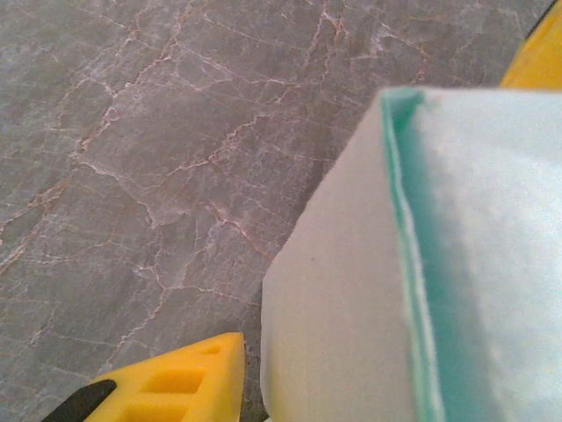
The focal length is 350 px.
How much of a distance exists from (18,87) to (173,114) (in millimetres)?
63

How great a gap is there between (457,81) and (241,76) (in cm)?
11.1

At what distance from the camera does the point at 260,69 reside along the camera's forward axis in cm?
16.1

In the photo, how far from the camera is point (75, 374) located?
105mm

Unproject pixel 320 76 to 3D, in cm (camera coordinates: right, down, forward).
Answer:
(2.1, -6.5, 16.4)

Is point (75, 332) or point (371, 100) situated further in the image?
point (371, 100)

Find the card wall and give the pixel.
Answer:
(342, 290)

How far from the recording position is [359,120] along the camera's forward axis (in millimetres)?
158

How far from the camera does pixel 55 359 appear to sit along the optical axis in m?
0.11

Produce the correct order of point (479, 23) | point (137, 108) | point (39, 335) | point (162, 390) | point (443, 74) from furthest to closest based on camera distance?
point (479, 23), point (443, 74), point (137, 108), point (39, 335), point (162, 390)

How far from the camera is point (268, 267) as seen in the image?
0.13 m

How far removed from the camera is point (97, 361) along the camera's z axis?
4.22 inches

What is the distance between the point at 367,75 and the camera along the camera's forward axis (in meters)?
0.17

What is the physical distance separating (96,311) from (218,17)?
0.14 m

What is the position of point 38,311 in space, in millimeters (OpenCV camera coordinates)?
(-77, 32, 110)

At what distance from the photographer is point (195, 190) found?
0.438 feet

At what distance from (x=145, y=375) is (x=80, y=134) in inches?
4.17

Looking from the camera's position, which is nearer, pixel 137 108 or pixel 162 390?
pixel 162 390
